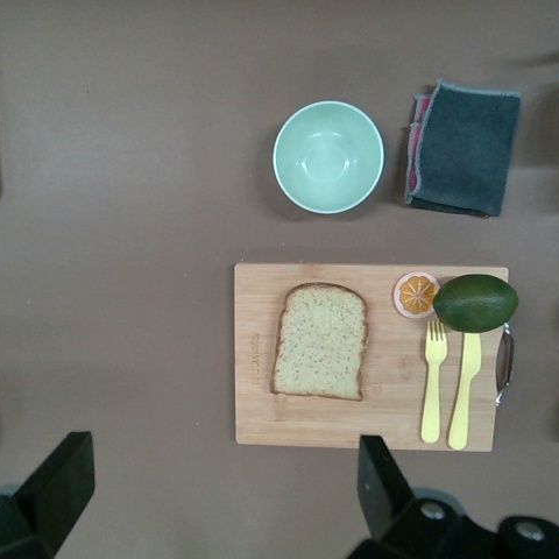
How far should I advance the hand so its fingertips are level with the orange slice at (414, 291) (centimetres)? roughly 38 centimetres
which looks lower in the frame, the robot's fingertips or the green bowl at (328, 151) the robot's fingertips
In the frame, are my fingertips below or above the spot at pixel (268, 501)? above
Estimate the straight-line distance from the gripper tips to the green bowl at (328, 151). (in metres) roughly 0.43 metres
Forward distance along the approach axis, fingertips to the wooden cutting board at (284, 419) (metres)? roughly 0.41 metres
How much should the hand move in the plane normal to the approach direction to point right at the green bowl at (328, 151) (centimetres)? right 10 centimetres, up 17 centimetres
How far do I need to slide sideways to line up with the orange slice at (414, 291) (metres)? right 0.20 metres
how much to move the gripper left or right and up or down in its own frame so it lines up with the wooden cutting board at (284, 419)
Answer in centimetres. right 5 centimetres, down 17 centimetres
